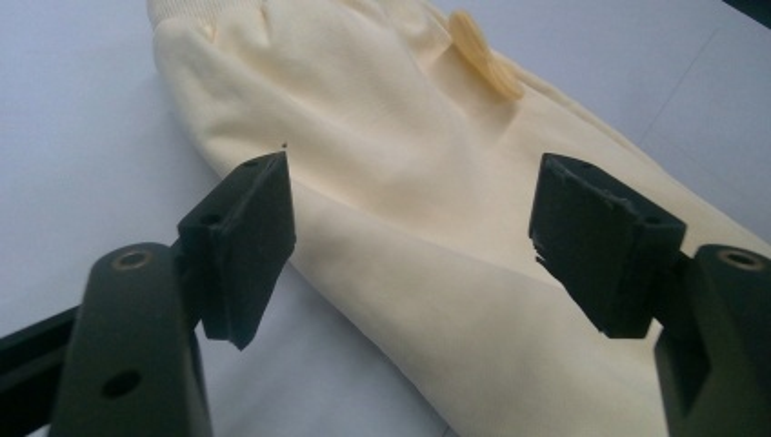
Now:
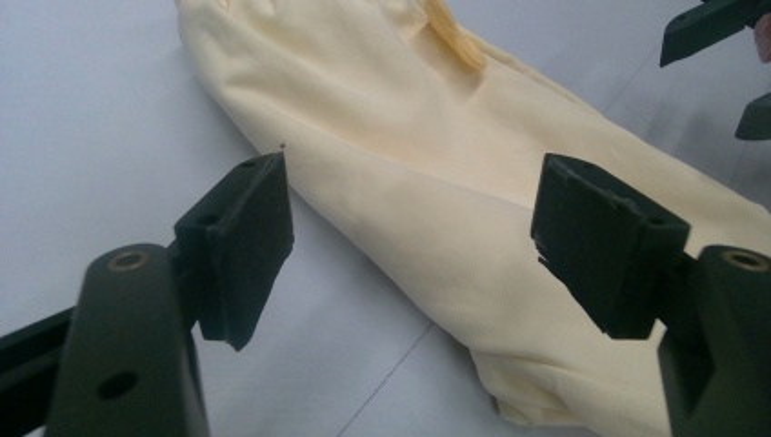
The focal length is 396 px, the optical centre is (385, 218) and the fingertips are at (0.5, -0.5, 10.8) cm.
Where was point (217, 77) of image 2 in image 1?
[198, 124]
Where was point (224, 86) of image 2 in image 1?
[207, 136]
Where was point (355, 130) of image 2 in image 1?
[364, 186]
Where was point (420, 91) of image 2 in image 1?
[440, 132]
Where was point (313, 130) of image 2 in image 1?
[313, 194]
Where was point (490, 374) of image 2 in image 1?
out of view
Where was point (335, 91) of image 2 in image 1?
[340, 141]
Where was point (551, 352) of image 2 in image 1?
out of view
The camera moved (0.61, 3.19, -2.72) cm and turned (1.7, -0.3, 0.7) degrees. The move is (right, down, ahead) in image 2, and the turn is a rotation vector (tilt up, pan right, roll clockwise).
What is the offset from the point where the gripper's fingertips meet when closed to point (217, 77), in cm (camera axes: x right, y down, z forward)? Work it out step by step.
In image 1: (198, 124)
Lens distortion: small
Corrected for the turn = (198, 124) rotated by (-1.7, 0.3, -0.7) degrees = (201, 139)
Disparity in y = 139 - 77 = 62 px
Pixels from centre = 139 - 218 = -79 px
Depth = (focal length × move down - pixels from centre × move ahead) / disparity = (396 × 3.19 - (-79) × (-2.72)) / 62 = (1263.24 - 214.88) / 62 = 1048.36 / 62 = 16.9 cm
Right of the camera = (x - centre x) × depth / focal length = (217 - 385) × 16.9 / 396 = -7.2 cm
Down from the camera = (y - centre y) × depth / focal length = (77 - 218) × 16.9 / 396 = -6.0 cm
From the fingertips = (right, down, depth) - fingertips = (-7.2, -6.0, 16.9) - (0.5, -0.5, 10.8) = (-7.7, -5.5, 6.1) cm
Between the fingers? no
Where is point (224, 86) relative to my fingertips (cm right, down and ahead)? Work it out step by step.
In image 1: (207, 136)
Lens distortion: small
Corrected for the turn = (207, 136) rotated by (-1.7, 0.3, -0.7) degrees = (210, 151)
Disparity in y = 151 - 86 = 65 px
Pixels from centre = 151 - 218 = -67 px
Depth = (focal length × move down - pixels from centre × move ahead) / disparity = (396 × 3.19 - (-67) × (-2.72)) / 65 = (1263.24 - 182.24) / 65 = 1081 / 65 = 16.6 cm
Right of the camera = (x - centre x) × depth / focal length = (224 - 385) × 16.6 / 396 = -6.7 cm
Down from the camera = (y - centre y) × depth / focal length = (86 - 218) × 16.6 / 396 = -5.5 cm
From the fingertips = (right, down, depth) - fingertips = (-6.7, -5.5, 16.6) - (0.5, -0.5, 10.8) = (-7.2, -5.0, 5.8) cm
Between the fingers? no
